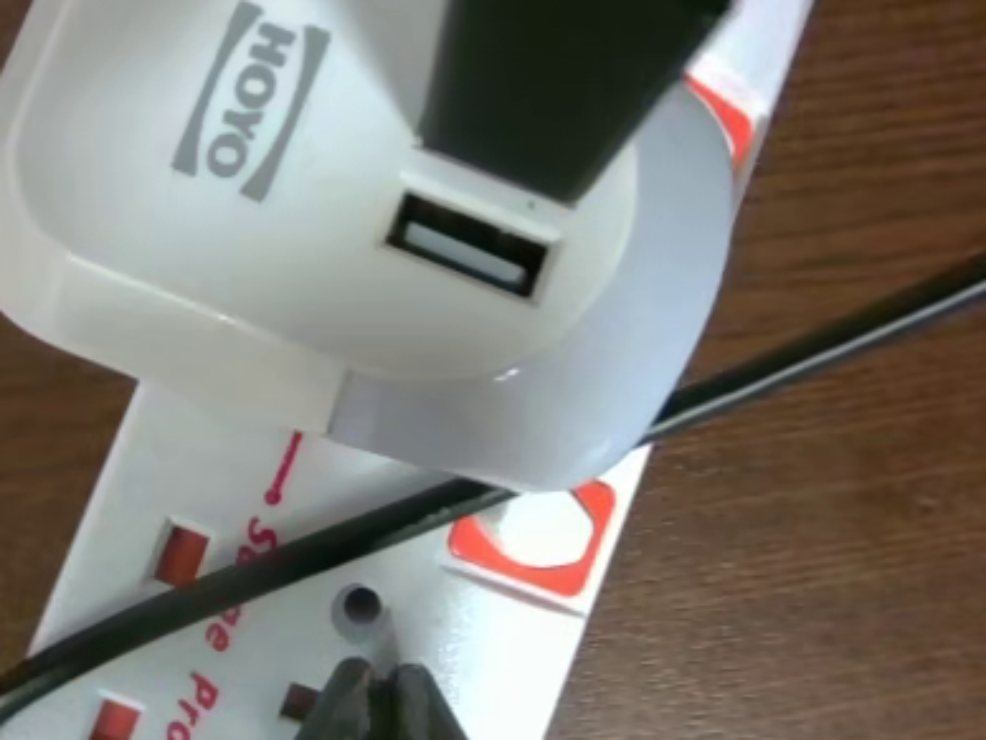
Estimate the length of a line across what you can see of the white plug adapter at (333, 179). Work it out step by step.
True size ~ 6.5 cm
Edges: (8, 65), (708, 311)
Apparent size = sqrt((708 - 8)**2 + (311 - 65)**2) = 742 px
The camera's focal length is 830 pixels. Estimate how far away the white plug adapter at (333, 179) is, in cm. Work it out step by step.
Distance from the camera = focal length * true size / apparent size = 830 * 6.5 / 742 = 7.3 cm
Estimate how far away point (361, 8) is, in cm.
6.9
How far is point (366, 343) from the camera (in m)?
0.07
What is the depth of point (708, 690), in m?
0.13
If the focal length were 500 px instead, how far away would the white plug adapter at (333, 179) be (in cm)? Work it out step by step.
Distance from the camera = focal length * true size / apparent size = 500 * 6.5 / 742 = 4.4 cm
